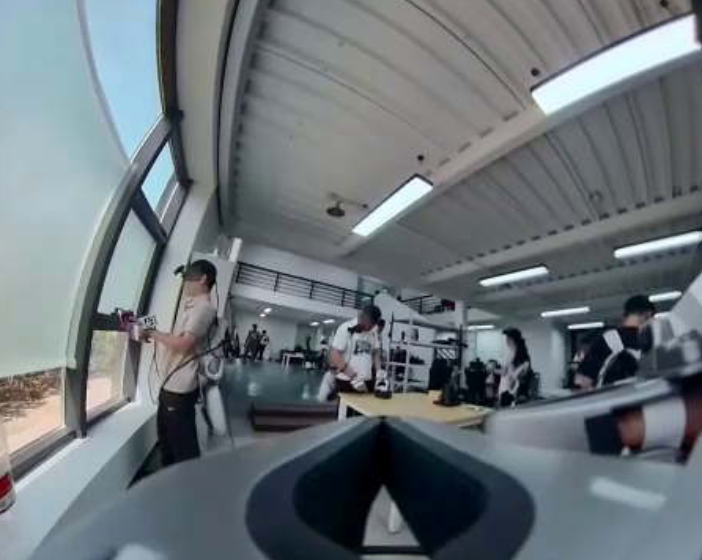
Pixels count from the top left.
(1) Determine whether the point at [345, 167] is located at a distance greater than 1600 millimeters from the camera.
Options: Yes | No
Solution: Yes
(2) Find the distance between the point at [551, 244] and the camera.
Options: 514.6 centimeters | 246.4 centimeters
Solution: 246.4 centimeters
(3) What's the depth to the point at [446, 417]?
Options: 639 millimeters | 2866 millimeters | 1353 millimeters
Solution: 1353 millimeters
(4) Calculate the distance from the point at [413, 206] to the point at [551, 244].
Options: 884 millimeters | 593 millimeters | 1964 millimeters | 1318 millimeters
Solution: 1964 millimeters
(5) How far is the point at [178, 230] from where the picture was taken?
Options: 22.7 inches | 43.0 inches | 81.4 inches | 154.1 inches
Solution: 81.4 inches
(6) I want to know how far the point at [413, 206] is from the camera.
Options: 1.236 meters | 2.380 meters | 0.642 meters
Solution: 2.380 meters
